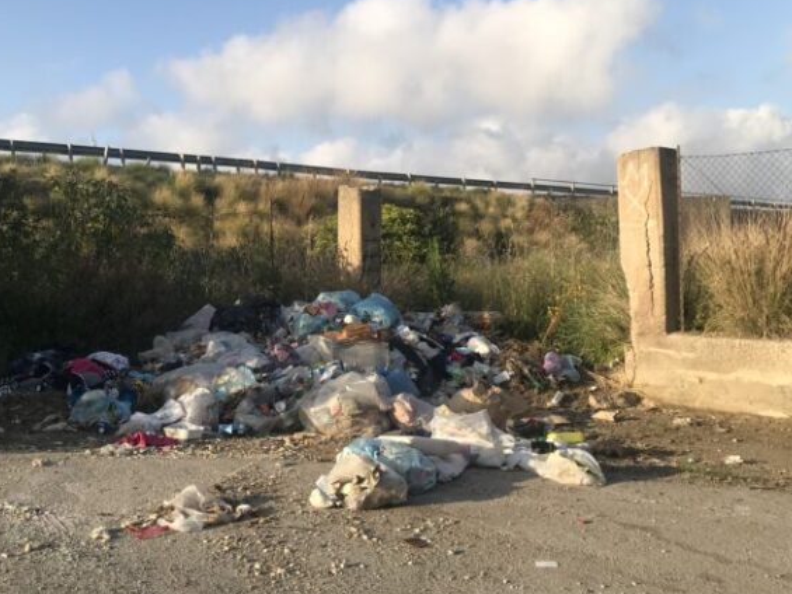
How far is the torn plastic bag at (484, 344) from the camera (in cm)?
1012.5
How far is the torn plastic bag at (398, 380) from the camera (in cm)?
862.5
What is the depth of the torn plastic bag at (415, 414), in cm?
752.3
